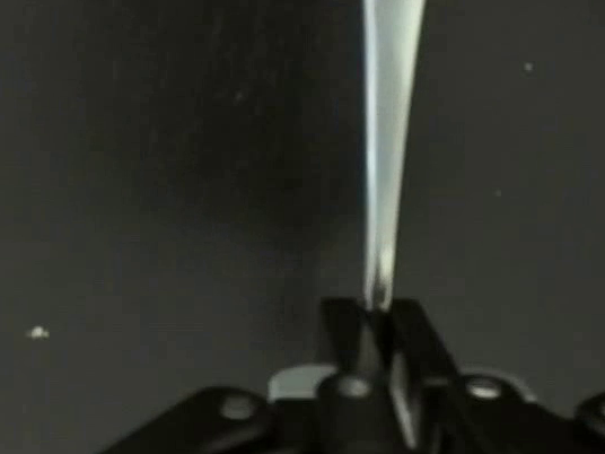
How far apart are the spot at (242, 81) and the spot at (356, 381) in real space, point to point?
Roughly 96 millimeters.
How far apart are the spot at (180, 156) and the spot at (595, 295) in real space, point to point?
Roughly 118 millimeters.
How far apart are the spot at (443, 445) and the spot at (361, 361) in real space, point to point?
Roughly 19 millimeters.
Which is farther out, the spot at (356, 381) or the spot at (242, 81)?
My answer is the spot at (242, 81).
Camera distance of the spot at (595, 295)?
232 millimeters from the camera.
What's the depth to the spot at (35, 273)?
About 209 millimeters from the camera.
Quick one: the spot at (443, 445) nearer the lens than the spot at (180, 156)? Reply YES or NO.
YES
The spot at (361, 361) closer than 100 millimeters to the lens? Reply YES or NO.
NO
